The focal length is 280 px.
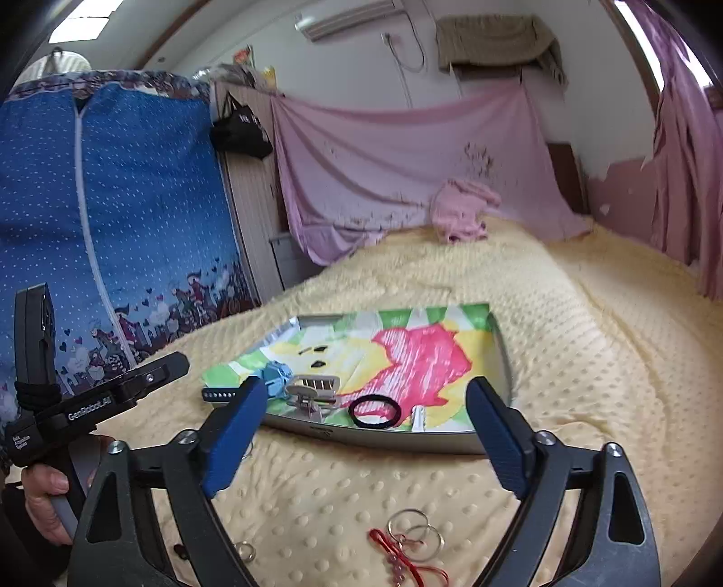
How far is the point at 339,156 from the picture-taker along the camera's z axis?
1542 mm

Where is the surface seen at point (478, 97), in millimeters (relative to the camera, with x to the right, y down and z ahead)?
(707, -1275, 1243)

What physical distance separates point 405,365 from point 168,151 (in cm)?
124.4

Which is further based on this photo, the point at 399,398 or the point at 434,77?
the point at 434,77

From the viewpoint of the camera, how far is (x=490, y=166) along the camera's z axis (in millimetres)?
1348

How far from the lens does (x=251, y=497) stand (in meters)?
0.18

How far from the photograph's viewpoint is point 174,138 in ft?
2.77

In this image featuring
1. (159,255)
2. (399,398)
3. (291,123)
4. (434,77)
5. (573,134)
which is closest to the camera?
(399,398)

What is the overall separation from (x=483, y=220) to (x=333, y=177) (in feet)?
3.03

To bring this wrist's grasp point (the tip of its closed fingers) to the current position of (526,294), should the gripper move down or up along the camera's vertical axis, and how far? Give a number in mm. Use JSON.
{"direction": "up", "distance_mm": 56}

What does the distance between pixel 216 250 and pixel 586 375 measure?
1.31 m

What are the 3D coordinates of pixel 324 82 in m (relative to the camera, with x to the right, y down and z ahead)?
(-0.280, -1.580, 1.492)

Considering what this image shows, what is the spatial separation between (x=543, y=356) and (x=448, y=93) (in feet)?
5.78

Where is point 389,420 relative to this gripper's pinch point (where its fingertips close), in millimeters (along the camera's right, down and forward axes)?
(24, 78, 128)

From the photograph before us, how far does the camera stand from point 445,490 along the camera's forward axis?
0.17 meters

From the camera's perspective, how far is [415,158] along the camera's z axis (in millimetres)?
1465

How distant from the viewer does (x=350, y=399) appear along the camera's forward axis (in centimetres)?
30.0

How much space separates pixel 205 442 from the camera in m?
0.07

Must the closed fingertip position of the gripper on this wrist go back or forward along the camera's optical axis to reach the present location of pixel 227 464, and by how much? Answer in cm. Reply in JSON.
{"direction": "back", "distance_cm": 6.0}

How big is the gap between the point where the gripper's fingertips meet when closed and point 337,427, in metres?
0.12

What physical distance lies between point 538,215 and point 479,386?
1.49 m

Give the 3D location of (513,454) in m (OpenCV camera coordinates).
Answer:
(0.045, 0.045, 0.065)

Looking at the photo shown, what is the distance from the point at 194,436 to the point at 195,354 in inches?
17.58

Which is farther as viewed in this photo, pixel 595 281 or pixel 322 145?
pixel 322 145

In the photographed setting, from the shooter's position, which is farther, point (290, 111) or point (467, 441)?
point (290, 111)

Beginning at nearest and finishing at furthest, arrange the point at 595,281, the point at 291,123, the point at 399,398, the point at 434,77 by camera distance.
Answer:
the point at 399,398
the point at 595,281
the point at 434,77
the point at 291,123

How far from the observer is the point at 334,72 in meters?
1.44
